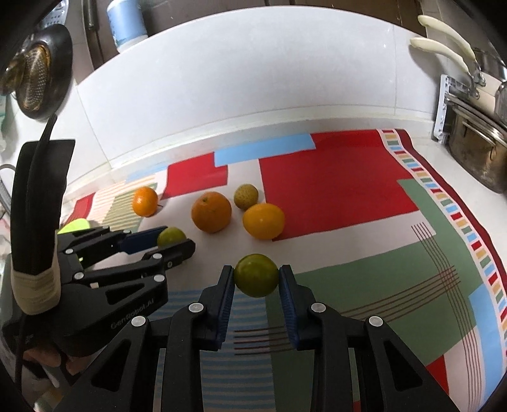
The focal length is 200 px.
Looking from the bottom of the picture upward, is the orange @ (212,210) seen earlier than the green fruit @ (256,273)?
no

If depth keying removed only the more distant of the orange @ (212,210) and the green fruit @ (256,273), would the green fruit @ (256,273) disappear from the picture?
no

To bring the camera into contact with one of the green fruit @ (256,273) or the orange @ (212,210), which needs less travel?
the green fruit

